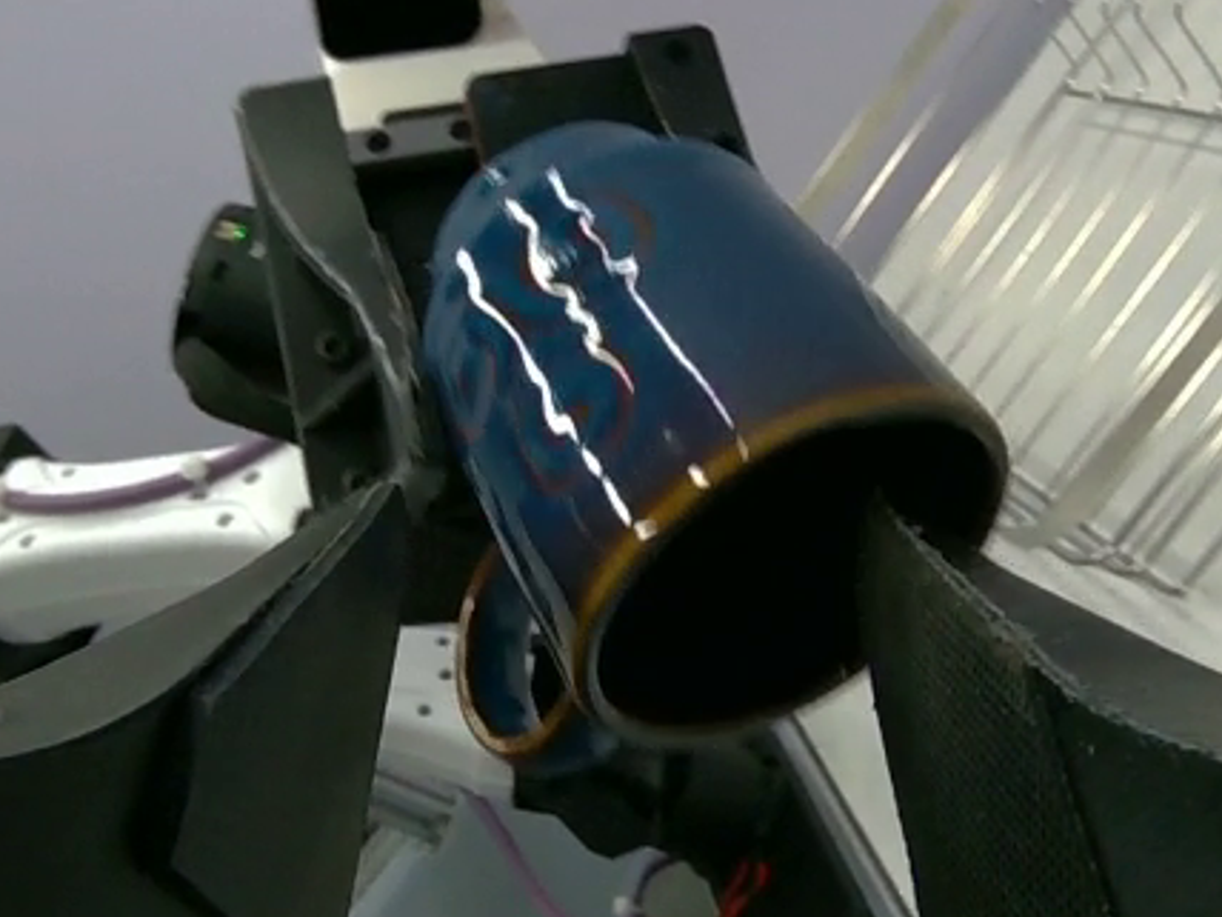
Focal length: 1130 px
- To be at the dish rack at pixel <1186, 178>, must the dark blue mug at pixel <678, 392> go farther from the camera or closer to it?
- farther
- Is the dark blue mug small enough across to fit between gripper fingers set to 5 cm?
- no
- Which way across the photo must the dark blue mug be dragged so that it reaches the dish rack at pixel <1186, 178>? Answer right or left.
- right
